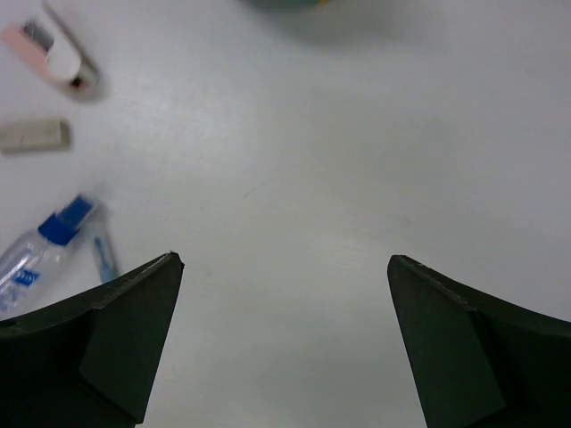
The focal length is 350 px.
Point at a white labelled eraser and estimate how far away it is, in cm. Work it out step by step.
Location: (27, 135)
Edge pixels: (33, 120), (35, 150)
Span in pixels = √((35 − 33)² + (150 − 120)²) = 30 px
Actual span ≈ 2.2 cm
Depth = focal length × actual span ÷ span in pixels = 350 × 2.2 ÷ 30 = 25.7 cm
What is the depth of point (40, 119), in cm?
26.7
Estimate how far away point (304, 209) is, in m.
0.288
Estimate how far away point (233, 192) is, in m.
0.285
